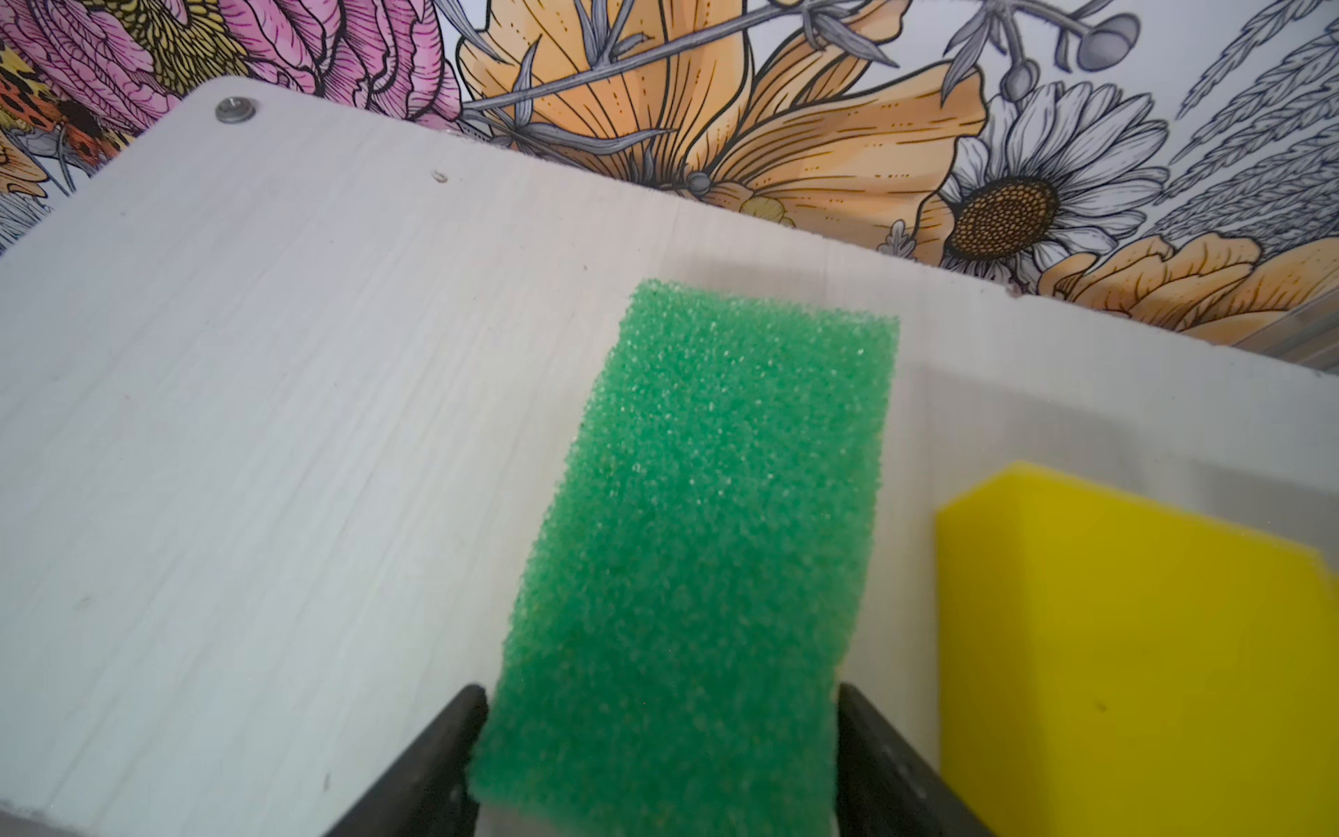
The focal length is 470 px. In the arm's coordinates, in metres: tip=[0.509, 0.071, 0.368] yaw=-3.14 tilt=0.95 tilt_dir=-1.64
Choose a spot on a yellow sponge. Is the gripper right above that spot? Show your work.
Yellow sponge: pixel (1141, 626)
Where the gripper would land: (646, 711)
Offset right in the image ≈ 0.096 m
Offset up in the image ≈ 0.014 m
Image right, in the arm's axes = (cos(yaw), sin(yaw)) = (cos(-3.14), sin(-3.14)) = (-1.000, -0.002)
Image up, in the arm's axes = (-sin(yaw), cos(yaw)) = (0.002, -1.000)
Move = offset right × image right + offset up × image up = 0.096 × (-1.000, -0.002) + 0.014 × (0.002, -1.000) = (-0.096, -0.014) m
New position = tip + move = (0.509, 0.071) + (-0.096, -0.014) = (0.413, 0.057) m
Distance to move = √((-0.096)² + (-0.014)²) = 0.097 m
Lined up (within 0.02 m)? 0.097 ≥ 0.02, so no
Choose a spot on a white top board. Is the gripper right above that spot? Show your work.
White top board: pixel (309, 338)
Where the gripper would land: (646, 711)
Offset right in the image ≈ -0.097 m
Offset up in the image ≈ 0.088 m
Image right, in the arm's axes = (cos(yaw), sin(yaw)) = (cos(-3.14), sin(-3.14)) = (-1.000, -0.002)
Image up, in the arm's axes = (-sin(yaw), cos(yaw)) = (0.002, -1.000)
Move = offset right × image right + offset up × image up = -0.097 × (-1.000, -0.002) + 0.088 × (0.002, -1.000) = (0.097, -0.088) m
New position = tip + move = (0.509, 0.071) + (0.097, -0.088) = (0.606, -0.017) m
Distance to move = √(0.097² + (-0.088)²) = 0.131 m
Lined up (within 0.02 m)? 0.131 ≥ 0.02, so no
